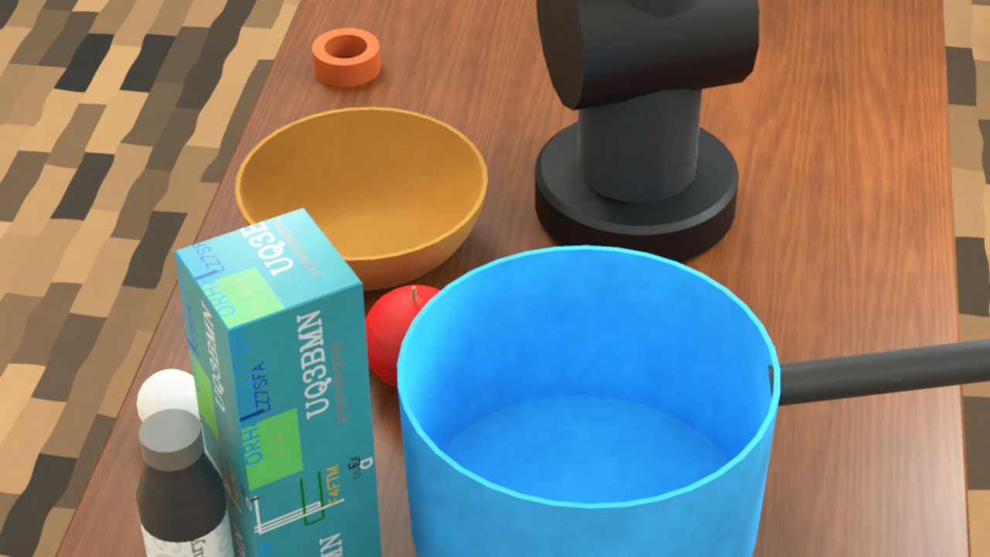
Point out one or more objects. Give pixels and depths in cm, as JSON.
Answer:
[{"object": "bowl", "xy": [370, 187], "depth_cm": 126.1}, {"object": "pot", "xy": [609, 408], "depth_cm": 110.8}]

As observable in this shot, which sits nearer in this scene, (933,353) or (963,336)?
(933,353)

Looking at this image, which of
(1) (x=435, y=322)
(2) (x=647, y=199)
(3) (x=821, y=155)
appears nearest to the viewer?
(1) (x=435, y=322)

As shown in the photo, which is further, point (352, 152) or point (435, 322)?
point (352, 152)

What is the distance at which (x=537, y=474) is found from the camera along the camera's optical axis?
3.502 feet

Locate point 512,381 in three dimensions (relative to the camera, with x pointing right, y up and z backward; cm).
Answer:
(1.0, -6.0, -109.8)

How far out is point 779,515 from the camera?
1047 millimetres

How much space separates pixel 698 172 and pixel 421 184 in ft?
0.610

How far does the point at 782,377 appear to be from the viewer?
968mm

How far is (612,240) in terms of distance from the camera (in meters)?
1.197

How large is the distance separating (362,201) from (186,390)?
23.3 centimetres

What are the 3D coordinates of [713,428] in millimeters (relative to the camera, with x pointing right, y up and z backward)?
(127, -87, -1079)

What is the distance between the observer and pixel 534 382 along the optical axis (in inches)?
43.52

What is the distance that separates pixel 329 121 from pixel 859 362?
1.446 feet

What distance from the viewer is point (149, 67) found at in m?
2.960

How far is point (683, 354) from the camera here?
106.9 centimetres

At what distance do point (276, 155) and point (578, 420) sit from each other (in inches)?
11.36

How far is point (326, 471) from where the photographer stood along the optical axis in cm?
93.1
